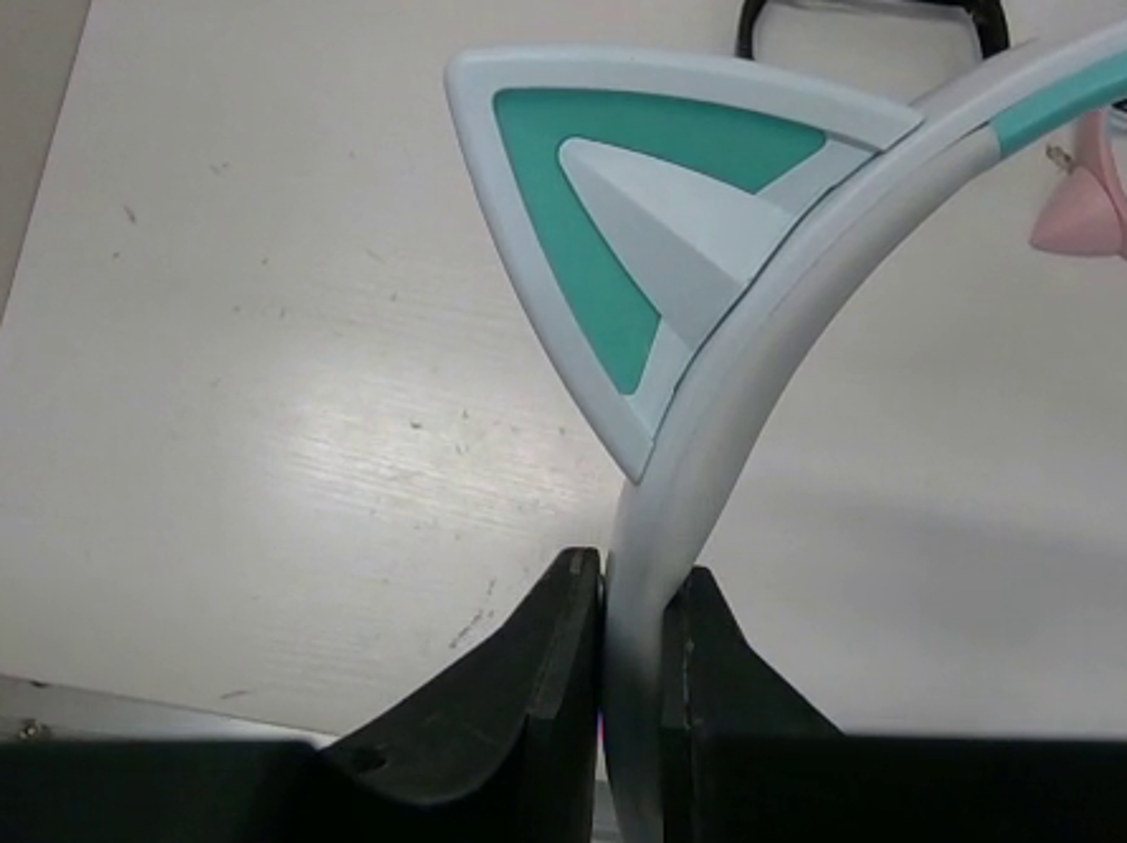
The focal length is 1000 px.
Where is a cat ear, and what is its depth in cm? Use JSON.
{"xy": [644, 178], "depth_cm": 10.8}
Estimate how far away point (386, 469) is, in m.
0.513
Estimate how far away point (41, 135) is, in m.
0.502
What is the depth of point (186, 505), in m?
0.500
